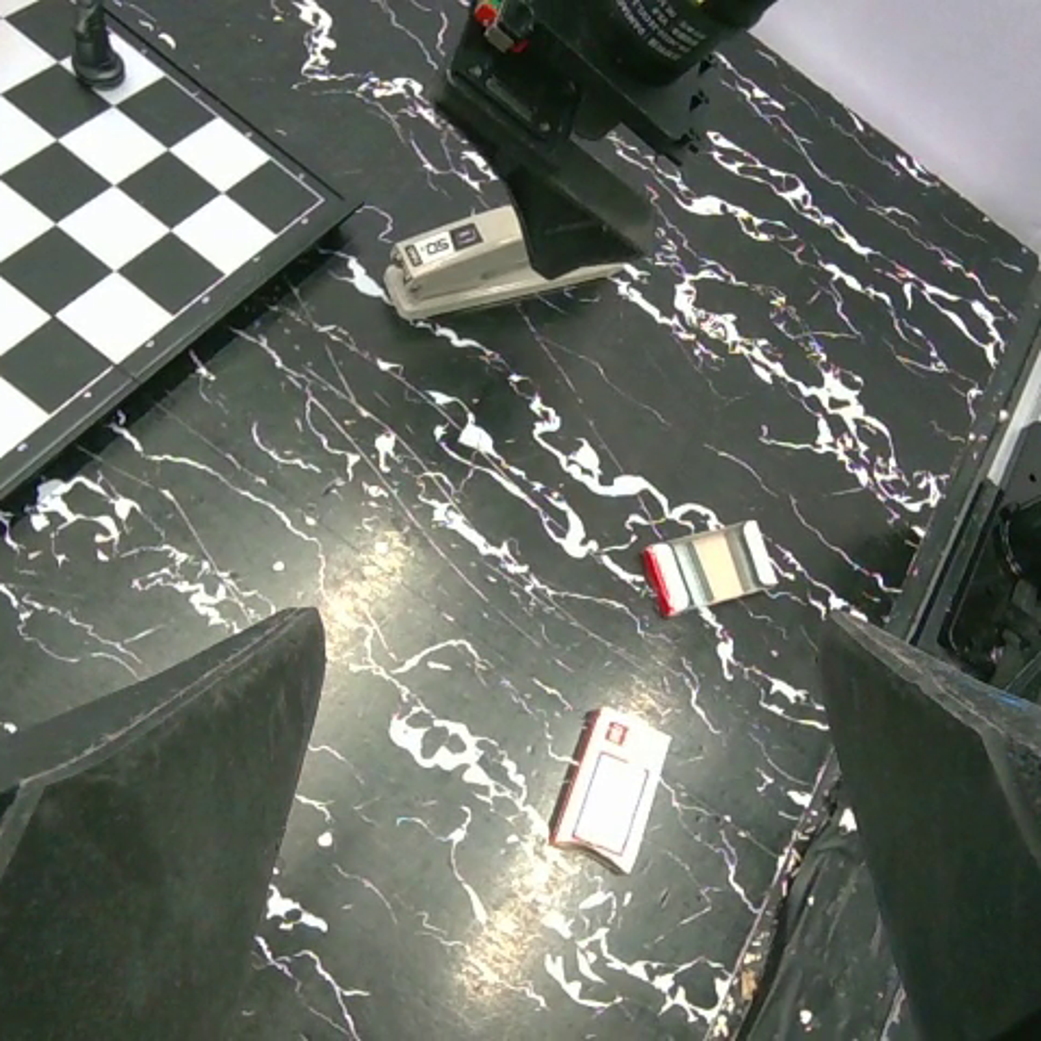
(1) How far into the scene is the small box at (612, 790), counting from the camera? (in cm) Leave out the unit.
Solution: 40.2
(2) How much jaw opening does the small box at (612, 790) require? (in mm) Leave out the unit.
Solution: 41
